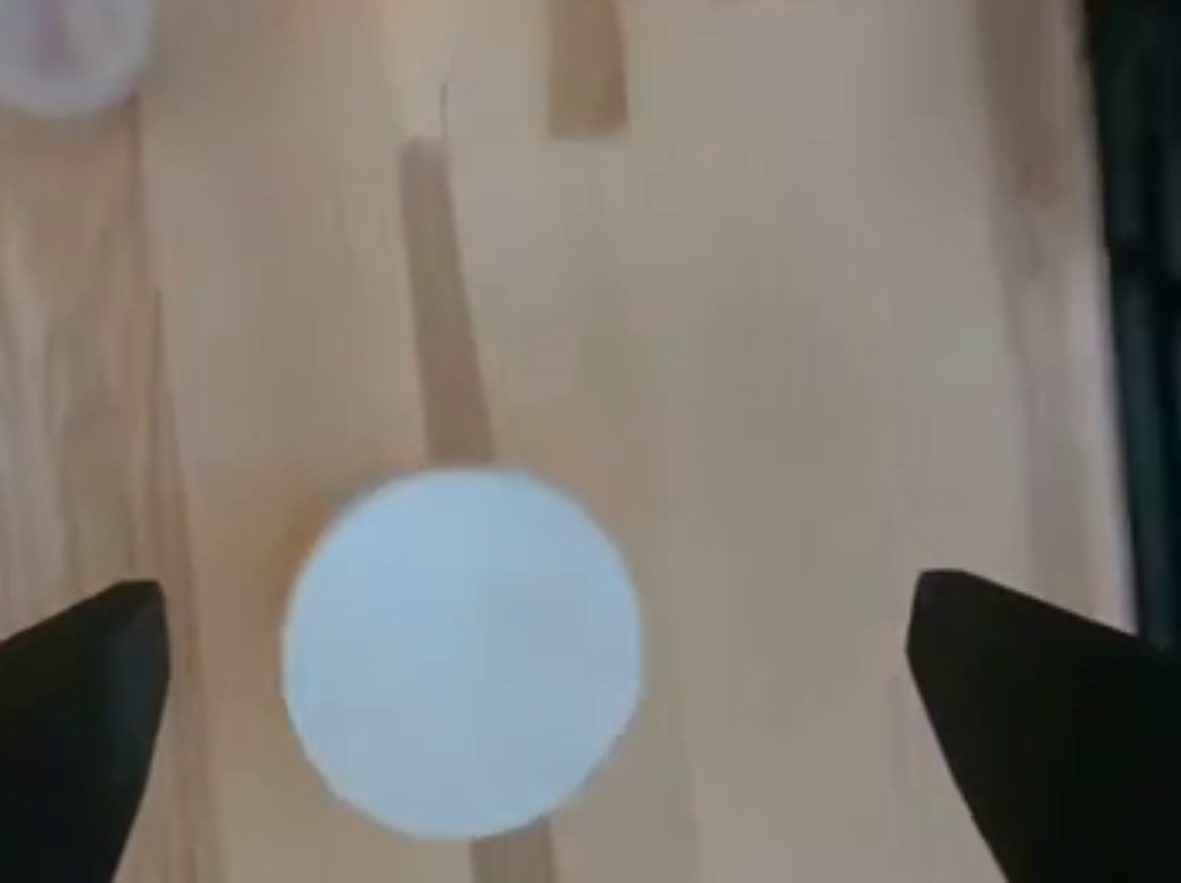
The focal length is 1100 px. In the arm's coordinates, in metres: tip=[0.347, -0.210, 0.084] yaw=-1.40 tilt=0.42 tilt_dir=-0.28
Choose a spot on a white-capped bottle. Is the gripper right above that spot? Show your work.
White-capped bottle: at (465, 654)
Going straight down, the gripper lands at: (480, 596)
Gap right in the picture ≈ -0.002 m
Gap up in the picture ≈ -0.008 m
Picture right, in the arm's axes = (cos(yaw), sin(yaw)) = (cos(-1.40), sin(-1.40)) = (0.170, -0.985)
Picture up, in the arm's axes = (-sin(yaw), cos(yaw)) = (0.985, 0.170)
Move = gap right × picture right + gap up × picture up = -0.002 × (0.170, -0.985) + (-0.008) × (0.985, 0.170) = (-0.008, 0.001) m
Target = tip + move = (0.347, -0.210) + (-0.008, 0.001) = (0.339, -0.209) m
Length of the move = √((-0.008)² + 0.001²) = 0.008 m
Lined up (within 0.02 m)? 0.008 < 0.02, so yes
